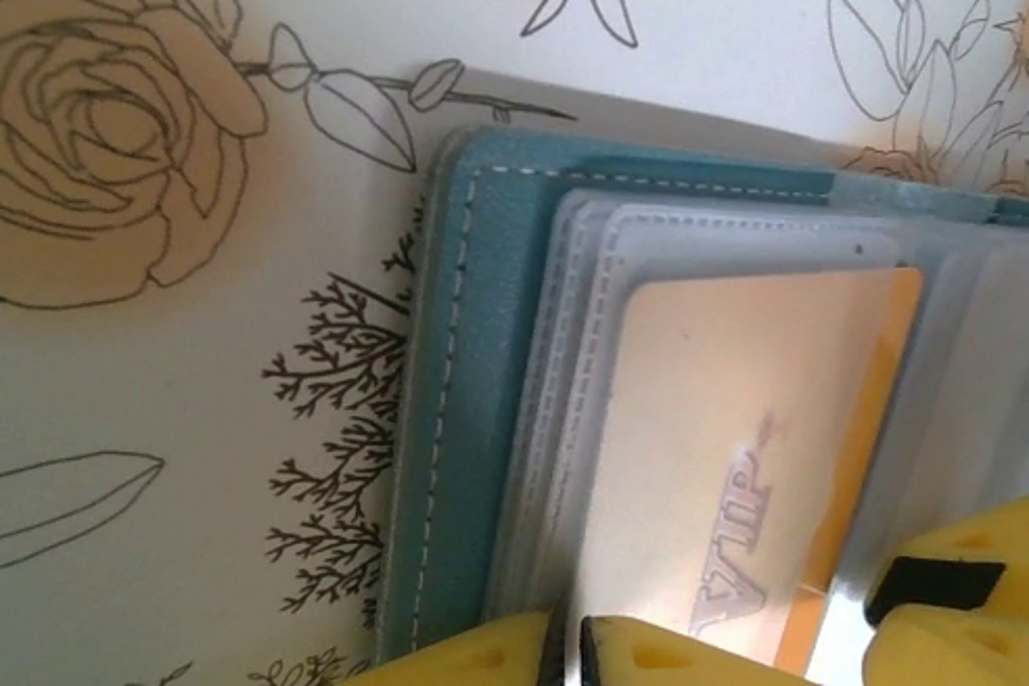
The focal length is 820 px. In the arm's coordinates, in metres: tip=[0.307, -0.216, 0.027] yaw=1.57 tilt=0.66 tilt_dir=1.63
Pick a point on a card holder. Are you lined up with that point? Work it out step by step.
Card holder: at (442, 436)
Where the gripper would land, going straight down: (509, 593)
Gap right in the picture ≈ -0.011 m
Gap up in the picture ≈ 0.030 m
Picture right, in the arm's axes = (cos(yaw), sin(yaw)) = (cos(1.57), sin(1.57)) = (0.001, 1.000)
Picture up, in the arm's axes = (-sin(yaw), cos(yaw)) = (-1.000, 0.001)
Move = gap right × picture right + gap up × picture up = -0.011 × (0.001, 1.000) + 0.030 × (-1.000, 0.001) = (-0.030, -0.011) m
New position = tip + move = (0.307, -0.216) + (-0.030, -0.011) = (0.277, -0.227) m
Distance to move = √((-0.030)² + (-0.011)²) = 0.032 m
Lined up (within 0.02 m)? 0.032 ≥ 0.02, so no
